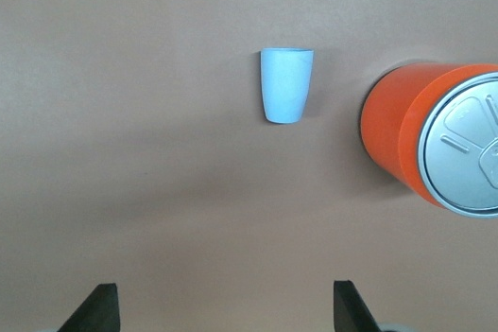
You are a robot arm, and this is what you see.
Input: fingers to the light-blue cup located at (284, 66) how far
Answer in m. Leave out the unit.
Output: 0.394
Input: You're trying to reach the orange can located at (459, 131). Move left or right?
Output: right
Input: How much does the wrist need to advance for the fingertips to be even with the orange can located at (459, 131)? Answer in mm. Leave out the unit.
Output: 236
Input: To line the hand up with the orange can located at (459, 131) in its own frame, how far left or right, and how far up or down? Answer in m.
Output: 0.240 to the right, 0.057 up
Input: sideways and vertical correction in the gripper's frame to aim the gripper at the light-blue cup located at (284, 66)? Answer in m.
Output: 0.062 to the right, 0.140 up
